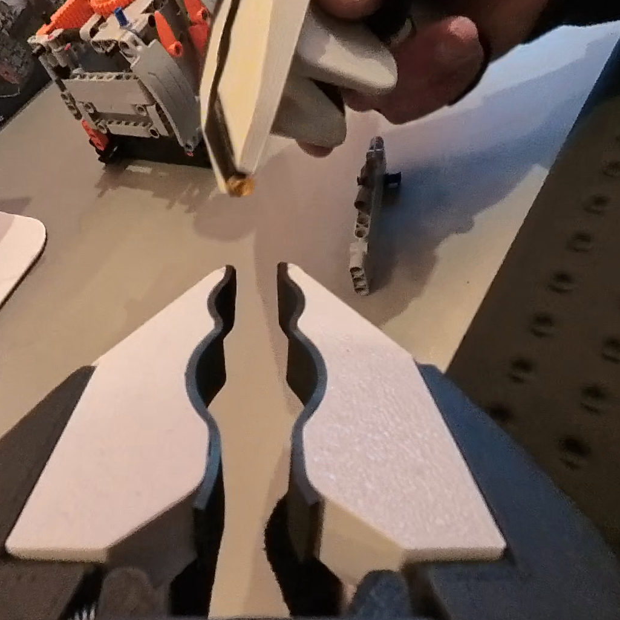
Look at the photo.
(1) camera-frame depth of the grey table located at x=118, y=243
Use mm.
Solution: about 309 millimetres
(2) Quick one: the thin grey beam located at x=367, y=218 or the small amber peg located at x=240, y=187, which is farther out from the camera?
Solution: the thin grey beam
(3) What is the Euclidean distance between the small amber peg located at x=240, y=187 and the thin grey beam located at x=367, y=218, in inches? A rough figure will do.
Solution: about 4 inches
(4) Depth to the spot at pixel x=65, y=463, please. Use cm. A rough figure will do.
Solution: about 7 centimetres
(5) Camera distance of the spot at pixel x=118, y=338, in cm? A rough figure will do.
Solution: about 27 centimetres
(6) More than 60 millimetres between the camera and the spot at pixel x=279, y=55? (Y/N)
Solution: Y
